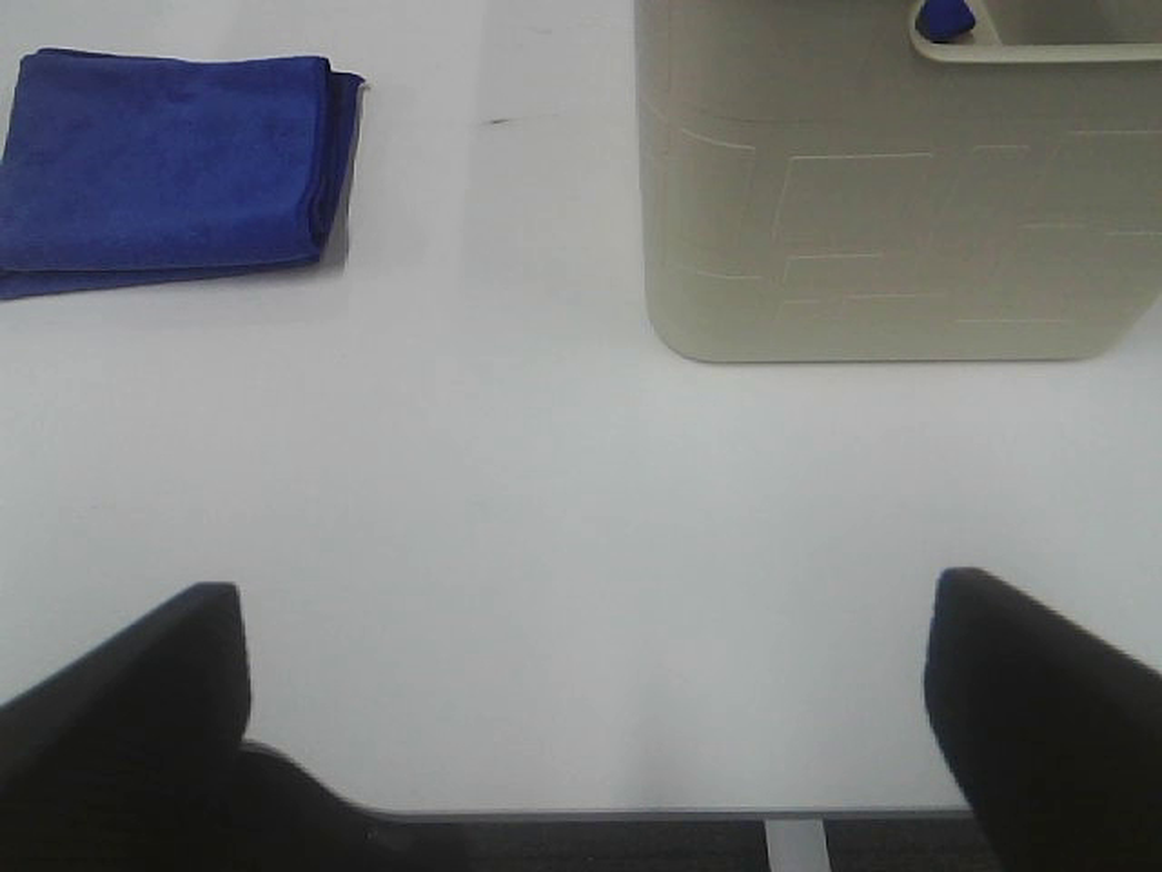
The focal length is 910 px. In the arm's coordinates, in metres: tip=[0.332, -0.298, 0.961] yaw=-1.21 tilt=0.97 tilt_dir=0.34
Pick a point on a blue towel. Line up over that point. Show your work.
Blue towel: at (151, 171)
Where the gripper would land: below the image
Error right in the image ~ -0.191 m
Error up in the image ~ 0.300 m
Image right, in the arm's axes = (cos(yaw), sin(yaw)) = (cos(-1.21), sin(-1.21)) = (0.353, -0.936)
Image up, in the arm's axes = (-sin(yaw), cos(yaw)) = (0.936, 0.353)
Move = error right * image right + error up * image up = -0.191 * (0.353, -0.936) + 0.300 * (0.936, 0.353) = (0.213, 0.285) m
Goal = tip + move = (0.332, -0.298) + (0.213, 0.285) = (0.545, -0.013) m
Length of the move = sqrt(0.213**2 + 0.285**2) = 0.356 m
Already lined up (within 0.02 m)? 0.356 >= 0.02, so no
